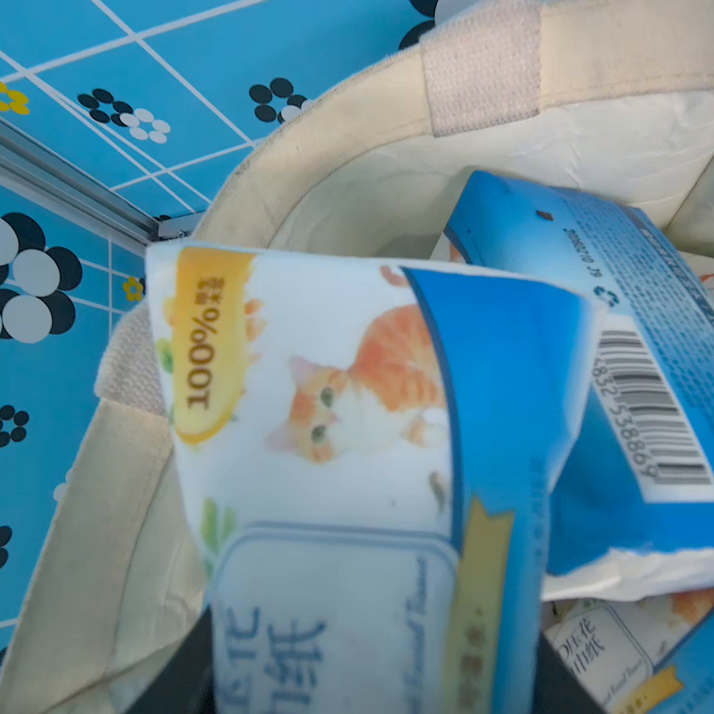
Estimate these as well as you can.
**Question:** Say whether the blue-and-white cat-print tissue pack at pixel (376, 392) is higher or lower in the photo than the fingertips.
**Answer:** higher

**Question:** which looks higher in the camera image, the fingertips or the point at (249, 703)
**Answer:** the fingertips

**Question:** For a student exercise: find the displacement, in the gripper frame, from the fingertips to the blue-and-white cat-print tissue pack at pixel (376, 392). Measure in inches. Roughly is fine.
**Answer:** right: 0 / up: 2 / back: 0

